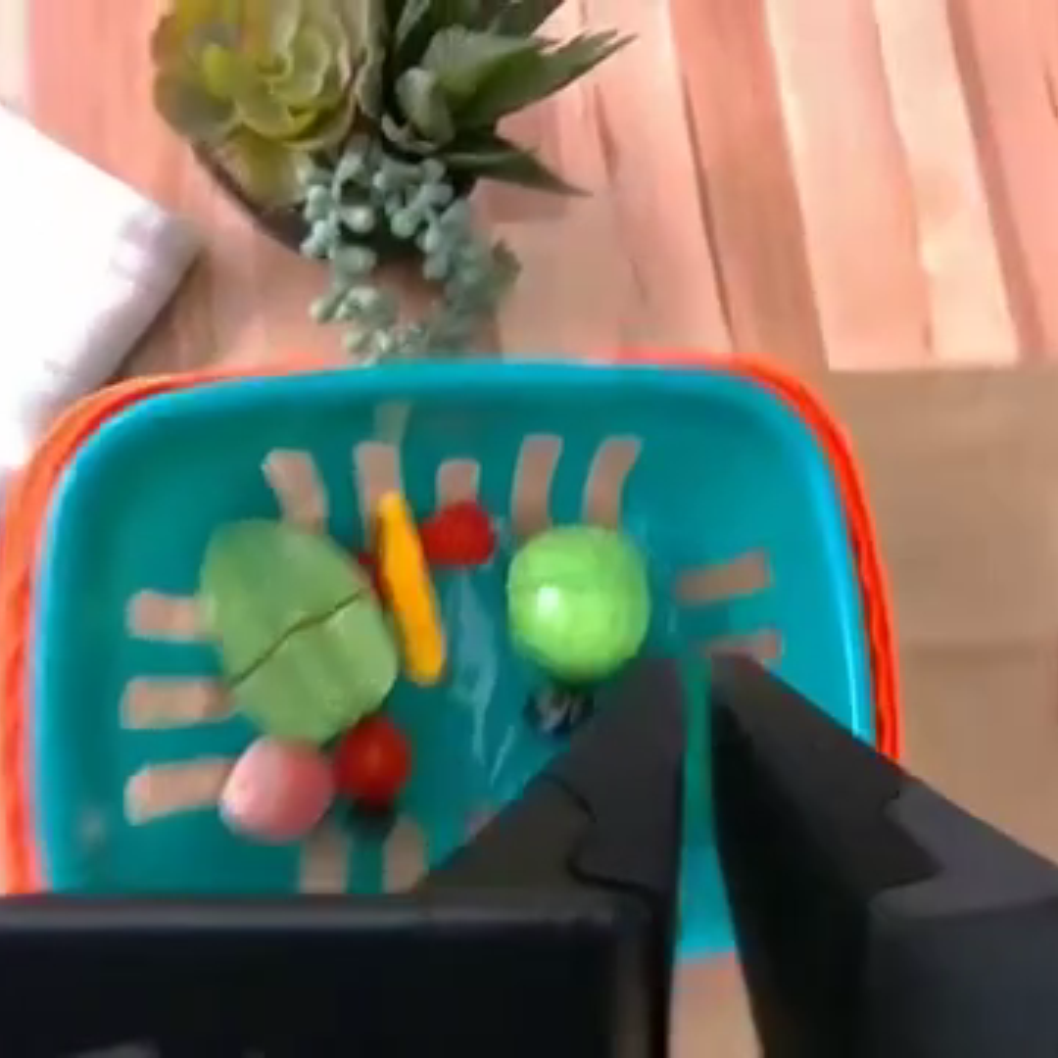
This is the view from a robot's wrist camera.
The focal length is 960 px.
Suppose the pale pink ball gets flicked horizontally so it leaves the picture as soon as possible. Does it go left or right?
Left

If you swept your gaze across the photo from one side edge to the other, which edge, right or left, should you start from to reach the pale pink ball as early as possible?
Left

